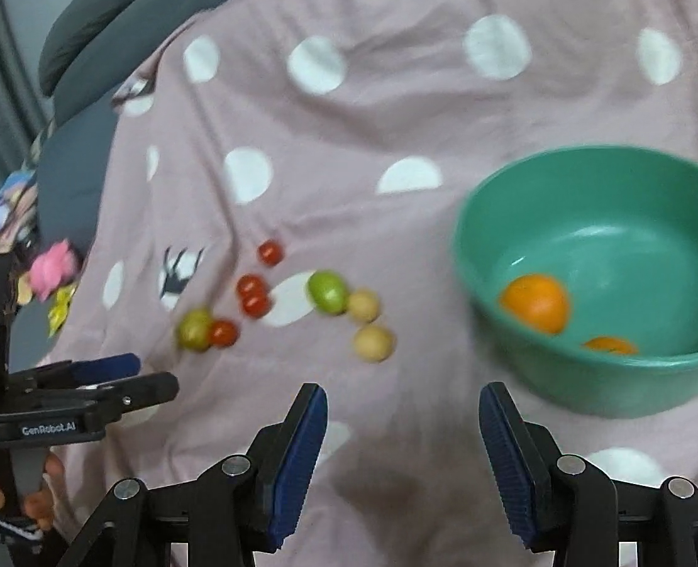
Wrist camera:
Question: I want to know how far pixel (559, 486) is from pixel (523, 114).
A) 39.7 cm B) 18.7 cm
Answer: A

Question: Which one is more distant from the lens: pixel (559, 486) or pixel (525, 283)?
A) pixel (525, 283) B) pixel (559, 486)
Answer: A

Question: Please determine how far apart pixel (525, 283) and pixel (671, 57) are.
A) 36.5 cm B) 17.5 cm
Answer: A

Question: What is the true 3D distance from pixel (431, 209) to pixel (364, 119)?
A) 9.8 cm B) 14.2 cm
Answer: B

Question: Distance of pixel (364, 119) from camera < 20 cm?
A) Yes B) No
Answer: B

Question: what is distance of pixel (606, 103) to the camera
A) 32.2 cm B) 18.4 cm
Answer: A

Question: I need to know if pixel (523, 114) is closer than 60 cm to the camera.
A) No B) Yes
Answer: B

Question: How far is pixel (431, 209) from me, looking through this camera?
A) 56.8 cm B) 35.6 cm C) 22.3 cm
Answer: B

